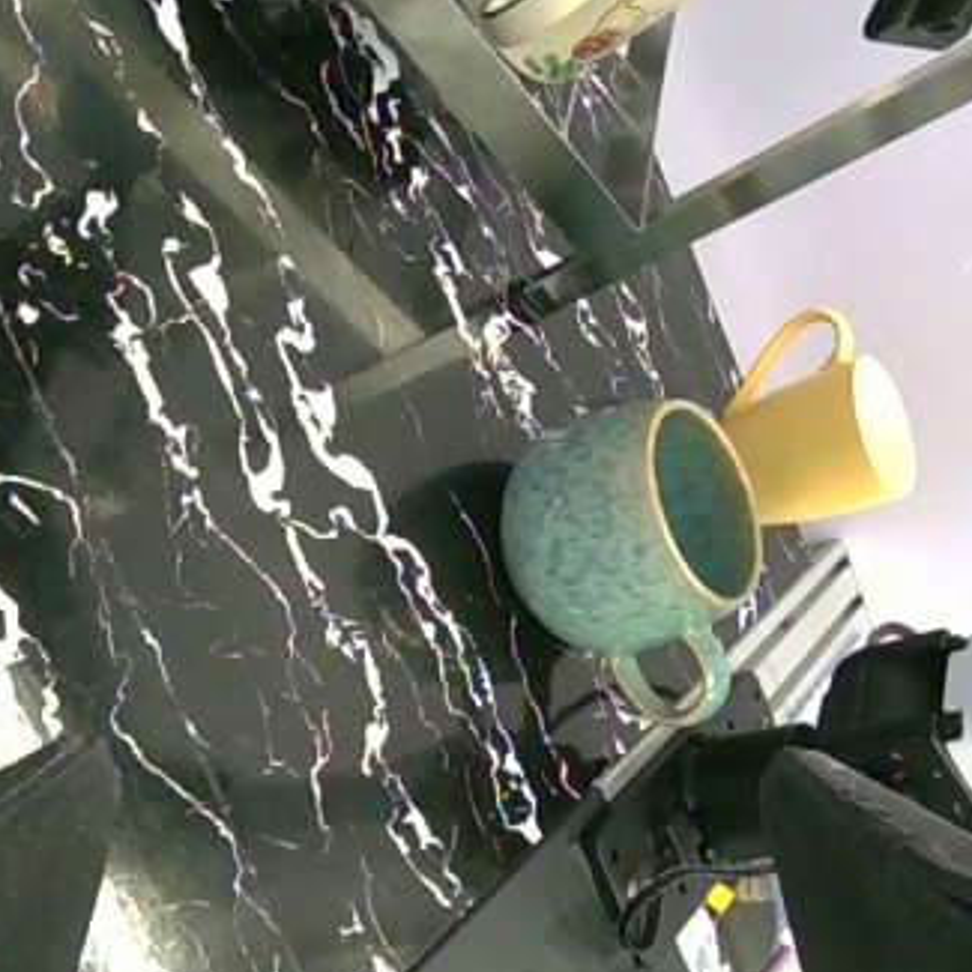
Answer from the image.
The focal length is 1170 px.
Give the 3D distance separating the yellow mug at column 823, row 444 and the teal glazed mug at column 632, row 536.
Roughly 21.3 cm in a straight line.
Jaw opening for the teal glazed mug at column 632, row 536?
I'd estimate 11.6 cm.
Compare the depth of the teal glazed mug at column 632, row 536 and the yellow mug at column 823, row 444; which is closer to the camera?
The teal glazed mug, by the look of it.
